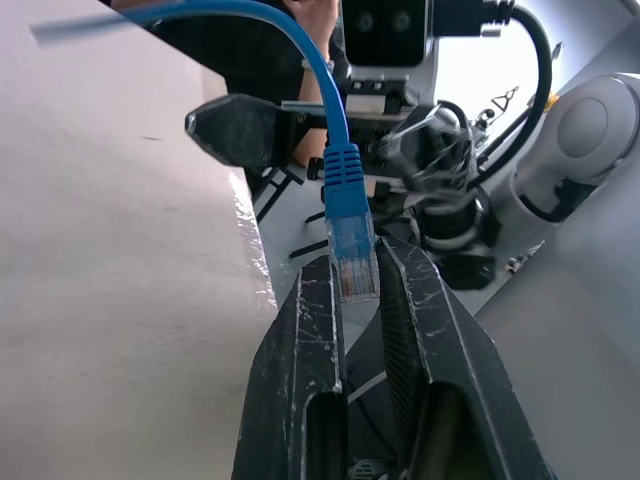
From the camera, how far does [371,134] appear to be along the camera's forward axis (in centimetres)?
17.8

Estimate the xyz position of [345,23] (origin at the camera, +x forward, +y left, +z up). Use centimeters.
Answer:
(17.7, -1.1, 9.8)

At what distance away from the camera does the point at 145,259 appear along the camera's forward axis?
261 millimetres

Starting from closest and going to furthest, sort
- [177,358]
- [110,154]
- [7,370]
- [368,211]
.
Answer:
[368,211] < [7,370] < [177,358] < [110,154]

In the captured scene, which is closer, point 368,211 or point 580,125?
point 368,211

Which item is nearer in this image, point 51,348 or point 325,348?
point 325,348

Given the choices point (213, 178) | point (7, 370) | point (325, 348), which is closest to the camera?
point (325, 348)

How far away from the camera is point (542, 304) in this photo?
0.270m

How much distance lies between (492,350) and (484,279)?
27.3 centimetres

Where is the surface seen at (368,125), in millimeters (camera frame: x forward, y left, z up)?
(179, -22, 53)

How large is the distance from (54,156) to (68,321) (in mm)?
137

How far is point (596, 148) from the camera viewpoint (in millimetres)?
251

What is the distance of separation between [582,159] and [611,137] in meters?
0.020

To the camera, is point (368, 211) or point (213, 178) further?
point (213, 178)

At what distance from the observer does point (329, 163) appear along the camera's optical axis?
110 mm

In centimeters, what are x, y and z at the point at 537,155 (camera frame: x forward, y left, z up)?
(28.3, -15.6, 6.2)

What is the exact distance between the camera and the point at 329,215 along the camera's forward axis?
0.342ft

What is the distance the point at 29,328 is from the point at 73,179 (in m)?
0.125

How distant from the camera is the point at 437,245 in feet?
1.039

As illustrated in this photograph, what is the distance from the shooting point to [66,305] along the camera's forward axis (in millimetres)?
203

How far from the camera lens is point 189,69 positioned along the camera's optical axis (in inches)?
22.10

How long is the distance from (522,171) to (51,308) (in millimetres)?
316

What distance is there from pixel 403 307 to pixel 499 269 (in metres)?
0.280
